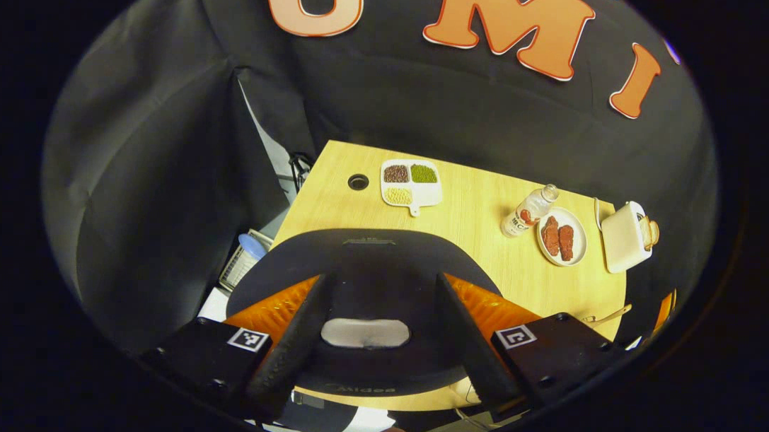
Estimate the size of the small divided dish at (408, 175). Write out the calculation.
Physical size ≈ 16.3 cm
Edge pixels: (380, 188), (441, 188)
Size in pixels = 441 − 380 = 61 px
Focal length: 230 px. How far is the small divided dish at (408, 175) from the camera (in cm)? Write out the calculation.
Depth = focal length × physical size / size in pixels = 230 × 16.3 / 61 = 61.5 cm
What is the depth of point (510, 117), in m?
0.481
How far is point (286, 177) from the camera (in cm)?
134.9
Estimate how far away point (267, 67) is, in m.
0.604
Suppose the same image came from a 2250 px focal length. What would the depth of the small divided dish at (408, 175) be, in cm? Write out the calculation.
Depth = focal length × physical size / size in pixels = 2250 × 16.3 / 61 = 601.2 cm
